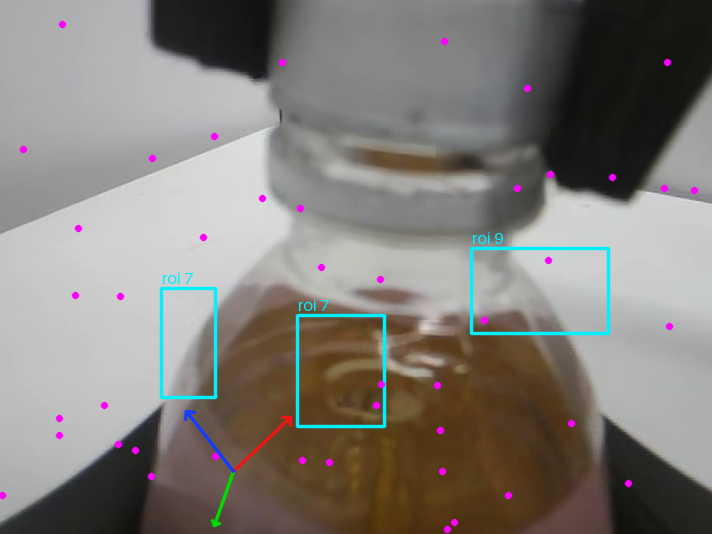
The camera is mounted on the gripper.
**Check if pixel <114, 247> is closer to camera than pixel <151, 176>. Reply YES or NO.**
YES

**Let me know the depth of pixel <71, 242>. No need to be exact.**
15 inches

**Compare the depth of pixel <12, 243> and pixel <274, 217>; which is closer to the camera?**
Pixel <12, 243>

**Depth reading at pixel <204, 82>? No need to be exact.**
24 inches

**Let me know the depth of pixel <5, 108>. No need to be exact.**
18 inches

